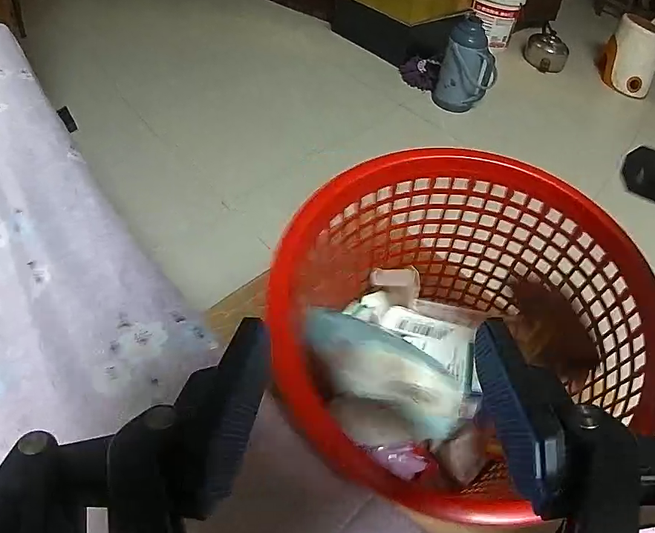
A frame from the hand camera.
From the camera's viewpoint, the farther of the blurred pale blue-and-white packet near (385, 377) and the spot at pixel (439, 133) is the spot at pixel (439, 133).
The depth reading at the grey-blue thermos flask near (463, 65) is 5 feet.
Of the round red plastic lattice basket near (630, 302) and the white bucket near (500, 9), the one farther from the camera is the white bucket.
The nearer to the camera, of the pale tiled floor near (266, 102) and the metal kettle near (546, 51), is the pale tiled floor.
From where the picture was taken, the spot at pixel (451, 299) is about 1 foot away.
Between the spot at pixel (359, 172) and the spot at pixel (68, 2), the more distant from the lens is the spot at pixel (68, 2).
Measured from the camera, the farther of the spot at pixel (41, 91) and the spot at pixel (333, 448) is the spot at pixel (41, 91).
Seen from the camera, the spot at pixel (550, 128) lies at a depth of 5 feet.
